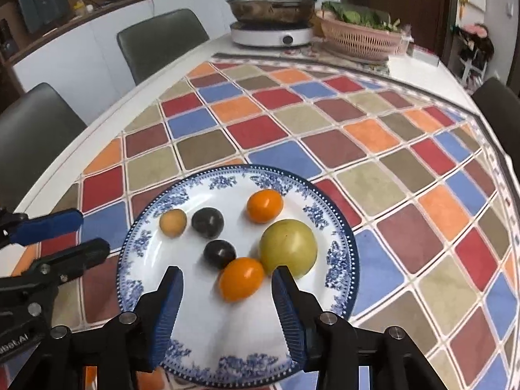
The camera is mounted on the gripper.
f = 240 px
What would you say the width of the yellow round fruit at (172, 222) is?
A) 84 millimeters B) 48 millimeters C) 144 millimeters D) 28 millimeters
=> D
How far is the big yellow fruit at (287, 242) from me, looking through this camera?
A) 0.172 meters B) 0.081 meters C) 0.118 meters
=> A
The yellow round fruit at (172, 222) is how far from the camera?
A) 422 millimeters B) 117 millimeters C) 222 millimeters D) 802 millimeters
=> C
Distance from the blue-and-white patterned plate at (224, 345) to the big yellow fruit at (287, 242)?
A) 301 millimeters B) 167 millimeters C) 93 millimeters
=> C
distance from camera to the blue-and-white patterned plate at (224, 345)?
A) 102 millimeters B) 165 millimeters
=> B
